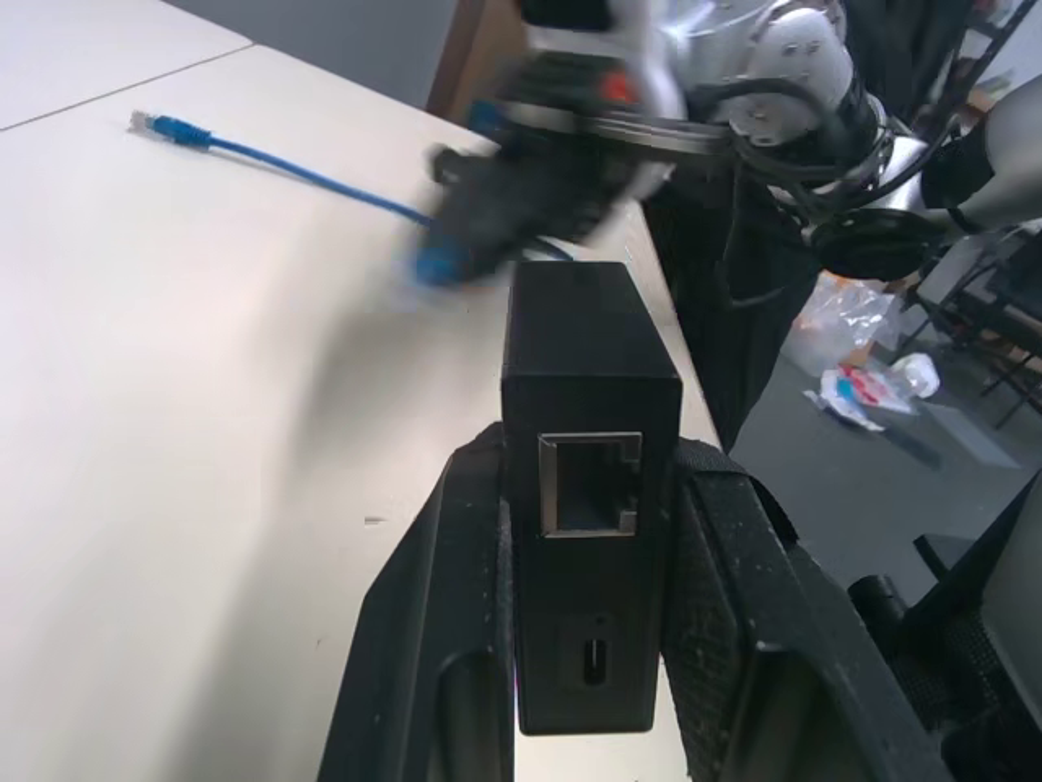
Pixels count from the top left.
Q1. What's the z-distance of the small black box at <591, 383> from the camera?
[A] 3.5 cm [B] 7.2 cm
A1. B

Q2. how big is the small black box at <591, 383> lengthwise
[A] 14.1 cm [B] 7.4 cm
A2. B

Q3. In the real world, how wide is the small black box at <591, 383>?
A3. 1.9 cm.

